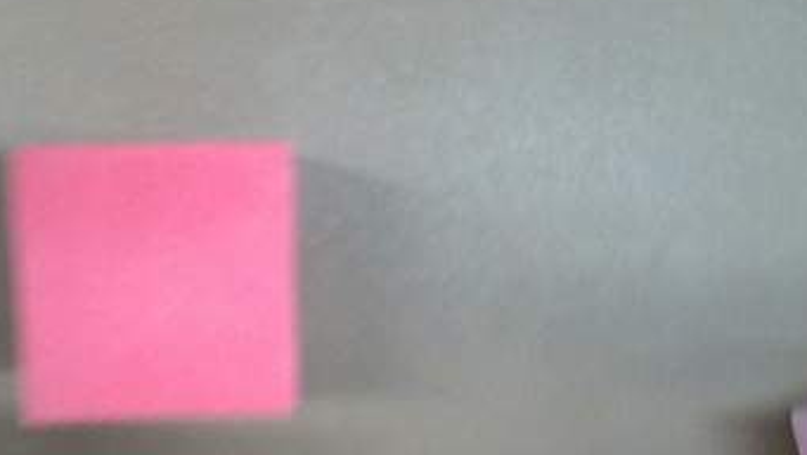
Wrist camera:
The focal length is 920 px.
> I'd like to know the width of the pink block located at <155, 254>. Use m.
0.060 m
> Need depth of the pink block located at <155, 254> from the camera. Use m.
0.198 m
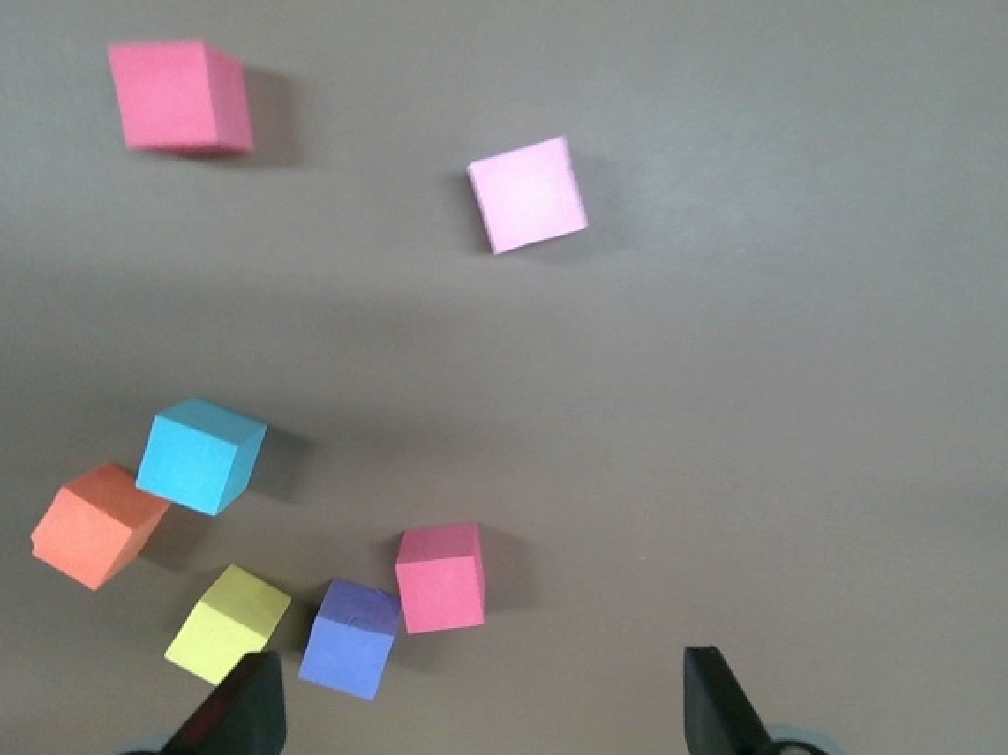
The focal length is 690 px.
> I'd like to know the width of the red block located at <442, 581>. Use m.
0.062 m
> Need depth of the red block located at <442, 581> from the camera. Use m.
0.509 m
